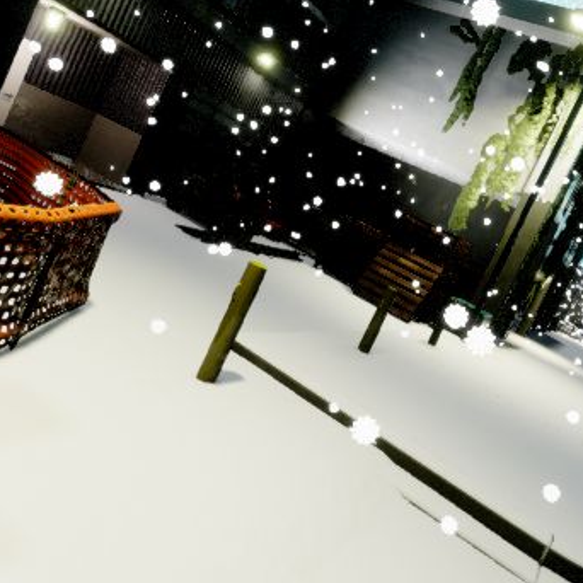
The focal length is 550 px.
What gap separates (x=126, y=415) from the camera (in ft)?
15.2

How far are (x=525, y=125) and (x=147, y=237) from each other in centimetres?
1261

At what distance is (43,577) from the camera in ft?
9.59

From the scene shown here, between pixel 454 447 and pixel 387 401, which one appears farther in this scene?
pixel 387 401

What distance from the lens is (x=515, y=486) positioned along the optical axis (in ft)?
20.2

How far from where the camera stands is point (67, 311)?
5.80 meters

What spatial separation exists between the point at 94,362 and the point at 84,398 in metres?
0.68

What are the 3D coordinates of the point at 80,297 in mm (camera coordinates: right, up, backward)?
(-2082, -34, -5990)

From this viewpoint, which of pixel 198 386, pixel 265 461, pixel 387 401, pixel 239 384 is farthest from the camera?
pixel 387 401

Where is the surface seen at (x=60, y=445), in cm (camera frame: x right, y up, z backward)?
(-147, -99, -394)

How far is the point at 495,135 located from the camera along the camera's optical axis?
17.3 m

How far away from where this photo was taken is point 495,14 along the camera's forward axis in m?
3.23

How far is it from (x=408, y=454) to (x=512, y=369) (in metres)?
9.84

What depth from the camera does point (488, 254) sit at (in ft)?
69.2

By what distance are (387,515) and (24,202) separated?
5.61 m

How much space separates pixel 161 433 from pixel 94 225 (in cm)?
209

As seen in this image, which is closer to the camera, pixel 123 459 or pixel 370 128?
pixel 123 459

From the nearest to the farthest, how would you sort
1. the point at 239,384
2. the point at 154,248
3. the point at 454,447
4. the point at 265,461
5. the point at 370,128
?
the point at 265,461
the point at 239,384
the point at 454,447
the point at 154,248
the point at 370,128

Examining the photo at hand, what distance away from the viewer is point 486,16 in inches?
128

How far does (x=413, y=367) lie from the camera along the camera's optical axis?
963cm

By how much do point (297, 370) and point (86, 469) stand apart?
3224mm

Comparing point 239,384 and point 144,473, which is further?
point 239,384

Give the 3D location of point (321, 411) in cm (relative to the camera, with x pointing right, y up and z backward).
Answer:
(38, -135, -633)
